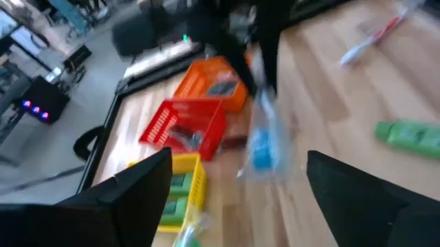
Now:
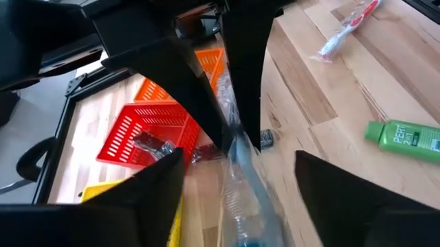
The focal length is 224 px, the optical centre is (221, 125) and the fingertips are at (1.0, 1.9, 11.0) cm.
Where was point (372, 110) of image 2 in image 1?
[384, 112]
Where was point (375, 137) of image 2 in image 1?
[382, 135]
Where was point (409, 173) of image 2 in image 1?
[412, 168]
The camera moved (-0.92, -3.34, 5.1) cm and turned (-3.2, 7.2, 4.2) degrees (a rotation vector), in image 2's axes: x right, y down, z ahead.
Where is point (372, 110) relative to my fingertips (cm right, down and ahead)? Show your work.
In image 1: (384, 112)
Lens distortion: small
Without the rotation = (384, 112) rotated by (3.2, -7.2, -4.2) degrees = (343, 91)
Disparity in x = 343 − 372 = -29 px
Pixels from centre = 343 − 221 = 122 px
Depth = (focal length × move right − pixels from centre × move ahead) ÷ disparity = (224 × (-0.92) − 122 × 5.1) ÷ (-29) = (-206.08 − 622.2) ÷ (-29) = -828.28 ÷ (-29) = 28.6 cm
Right of the camera ≈ 19.7 cm
Down from the camera ≈ -1.9 cm
From the fingertips = (right, down, depth) − fingertips = (19.7, -1.9, 28.6) − (1.0, 1.9, 11.0) = (18.7, -3.8, 17.6) cm
Is that point where the fingertips would close? no
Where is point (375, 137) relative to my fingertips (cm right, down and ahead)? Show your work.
In image 1: (382, 135)
Lens distortion: small
Without the rotation = (382, 135) rotated by (3.2, -7.2, -4.2) degrees = (343, 112)
Disparity in x = 343 − 375 = -32 px
Pixels from centre = 343 − 221 = 122 px
Depth = (focal length × move right − pixels from centre × move ahead) ÷ disparity = (224 × (-0.92) − 122 × 5.1) ÷ (-32) = (-206.08 − 622.2) ÷ (-32) = -828.28 ÷ (-32) = 25.9 cm
Right of the camera ≈ 18.0 cm
Down from the camera ≈ 1.4 cm
From the fingertips = (right, down, depth) − fingertips = (18.0, 1.4, 25.9) − (1.0, 1.9, 11.0) = (17.0, -0.5, 14.9) cm
Is that point where the fingertips would close? no
